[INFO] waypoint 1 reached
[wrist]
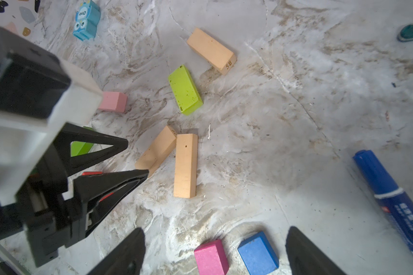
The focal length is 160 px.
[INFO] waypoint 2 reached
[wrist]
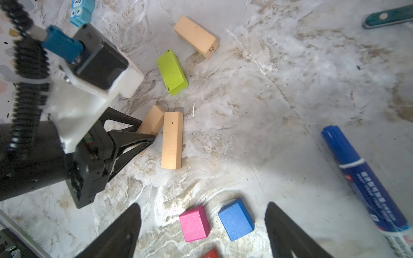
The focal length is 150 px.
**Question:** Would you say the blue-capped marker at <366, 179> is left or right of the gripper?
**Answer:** Right.

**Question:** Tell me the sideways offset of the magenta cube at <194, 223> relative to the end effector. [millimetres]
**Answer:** 9 mm to the left.

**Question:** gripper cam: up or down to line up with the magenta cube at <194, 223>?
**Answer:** Down.

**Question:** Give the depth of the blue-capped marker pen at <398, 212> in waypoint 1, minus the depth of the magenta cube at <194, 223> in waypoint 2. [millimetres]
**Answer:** -52 mm.

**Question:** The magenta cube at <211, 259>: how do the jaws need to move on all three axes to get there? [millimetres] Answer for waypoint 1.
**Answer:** 3 mm to the left; 97 mm down; 43 mm forward.

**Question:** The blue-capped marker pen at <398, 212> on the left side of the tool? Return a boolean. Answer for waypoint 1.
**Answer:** False

